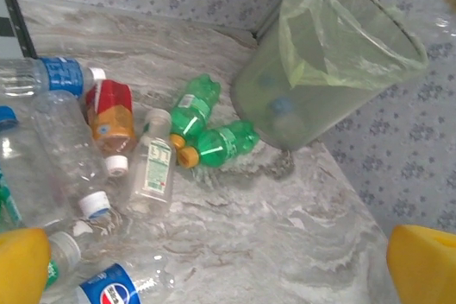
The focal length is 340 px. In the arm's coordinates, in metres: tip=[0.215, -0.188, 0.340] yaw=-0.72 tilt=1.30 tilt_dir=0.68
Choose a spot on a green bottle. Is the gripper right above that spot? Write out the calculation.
Green bottle: at (216, 146)
Spot straight below the gripper: below the image
Gap right in the image ≈ 0.156 m
Gap up in the image ≈ 0.302 m
Image right, in the arm's axes = (cos(yaw), sin(yaw)) = (cos(-0.72), sin(-0.72)) = (0.752, -0.659)
Image up, in the arm's axes = (-sin(yaw), cos(yaw)) = (0.659, 0.752)
Move = gap right · image right + gap up · image up = 0.156 · (0.752, -0.659) + 0.302 · (0.659, 0.752) = (0.316, 0.124) m
Target = tip + move = (0.215, -0.188) + (0.316, 0.124) = (0.531, -0.064) m
Length of the move = √(0.316² + 0.124²) = 0.339 m
Lined up (within 0.02 m)? 0.339 ≥ 0.02, so no
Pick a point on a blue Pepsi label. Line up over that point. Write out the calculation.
Blue Pepsi label: at (110, 291)
Spot straight below the gripper: below the image
Gap right in the image ≈ 0.042 m
Gap up in the image ≈ 0.072 m
Image right, in the arm's axes = (cos(yaw), sin(yaw)) = (cos(-0.72), sin(-0.72)) = (0.752, -0.659)
Image up, in the arm's axes = (-sin(yaw), cos(yaw)) = (0.659, 0.752)
Move = gap right · image right + gap up · image up = 0.042 · (0.752, -0.659) + 0.072 · (0.659, 0.752) = (0.079, 0.026) m
Target = tip + move = (0.215, -0.188) + (0.079, 0.026) = (0.294, -0.162) m
Length of the move = √(0.079² + 0.026²) = 0.083 m
Lined up before moving (within 0.02 m)? 0.083 ≥ 0.02, so no
